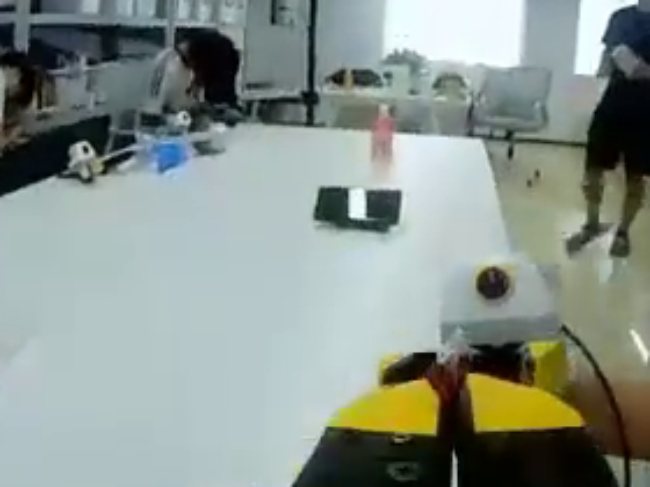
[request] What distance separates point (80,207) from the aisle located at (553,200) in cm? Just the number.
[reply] 342.0
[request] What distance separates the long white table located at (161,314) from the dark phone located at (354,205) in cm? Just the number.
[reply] 45.1
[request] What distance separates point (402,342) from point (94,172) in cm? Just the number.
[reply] 95.8
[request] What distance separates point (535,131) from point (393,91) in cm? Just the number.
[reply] 142.5
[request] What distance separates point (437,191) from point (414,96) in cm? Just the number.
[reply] 229.5
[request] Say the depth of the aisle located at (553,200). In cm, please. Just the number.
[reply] 350.6
